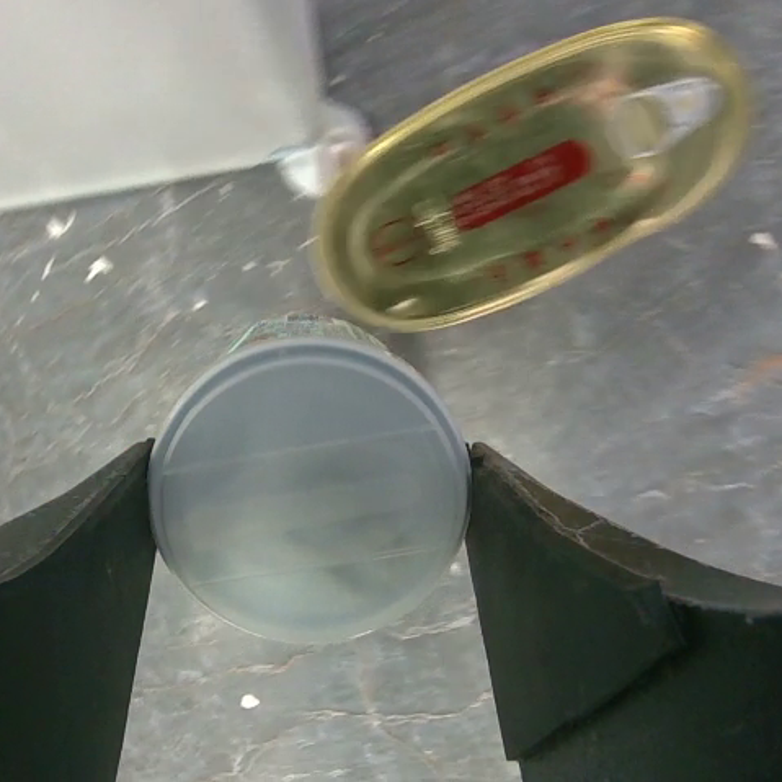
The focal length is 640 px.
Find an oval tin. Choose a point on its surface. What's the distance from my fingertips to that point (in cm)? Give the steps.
Where the fingertips would meet: pixel (311, 465), depth ≈ 14.9 cm
Oval tin: pixel (590, 142), depth ≈ 21.1 cm
Forward = object depth - fingertip depth = 21.1 - 14.9 = 6.2 cm
Right of the fingertips ≈ 9.2 cm
Down from the fingertips ≈ -10.0 cm
Straight-line distance = √(forward² + right² + down²) = √(6.2² + 9.2² + (-10.0)²) = 14.9 cm
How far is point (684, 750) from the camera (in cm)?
6.4
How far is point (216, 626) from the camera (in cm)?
28.4
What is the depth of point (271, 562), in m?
0.134
